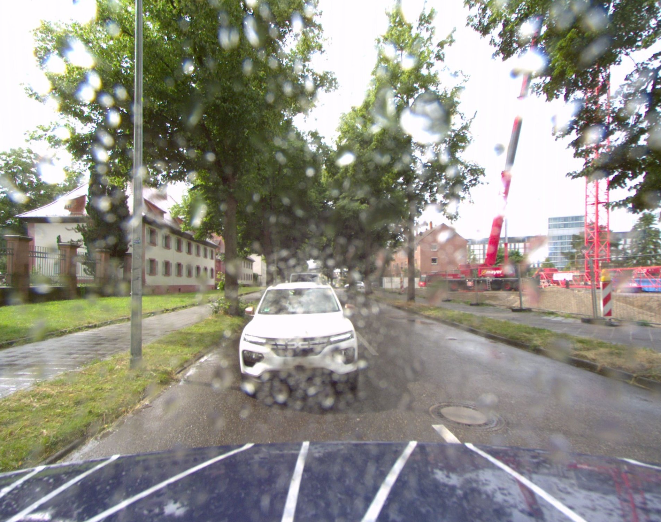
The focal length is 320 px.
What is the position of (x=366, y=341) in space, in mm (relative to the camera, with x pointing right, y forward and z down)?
(904, 8288, 2132)

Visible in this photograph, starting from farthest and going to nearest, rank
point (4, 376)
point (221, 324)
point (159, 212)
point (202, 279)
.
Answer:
point (202, 279), point (159, 212), point (221, 324), point (4, 376)

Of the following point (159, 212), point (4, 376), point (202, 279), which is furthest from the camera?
point (202, 279)

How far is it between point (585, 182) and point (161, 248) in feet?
109

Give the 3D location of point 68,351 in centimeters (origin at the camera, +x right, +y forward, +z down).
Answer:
(-587, 649, 200)

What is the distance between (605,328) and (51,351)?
46.7ft

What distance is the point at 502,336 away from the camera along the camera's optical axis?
28.4 ft

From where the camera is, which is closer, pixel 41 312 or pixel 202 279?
pixel 41 312

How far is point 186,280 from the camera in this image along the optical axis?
37.7 m

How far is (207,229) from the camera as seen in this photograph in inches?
836

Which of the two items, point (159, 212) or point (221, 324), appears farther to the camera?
point (159, 212)

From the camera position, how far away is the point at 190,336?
833cm

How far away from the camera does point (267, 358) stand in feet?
11.8

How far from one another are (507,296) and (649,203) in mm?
35942

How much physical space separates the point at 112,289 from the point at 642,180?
92.3 ft

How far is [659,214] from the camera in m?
6.87

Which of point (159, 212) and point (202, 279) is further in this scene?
point (202, 279)

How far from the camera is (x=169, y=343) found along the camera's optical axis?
7398mm

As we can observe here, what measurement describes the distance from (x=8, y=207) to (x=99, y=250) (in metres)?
19.9

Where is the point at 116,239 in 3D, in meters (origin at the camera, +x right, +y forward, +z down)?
(-17.12, 24.05, -1.73)

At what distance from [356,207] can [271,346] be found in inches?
931

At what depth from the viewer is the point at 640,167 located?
6618 mm

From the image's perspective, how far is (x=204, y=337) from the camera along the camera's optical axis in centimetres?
839
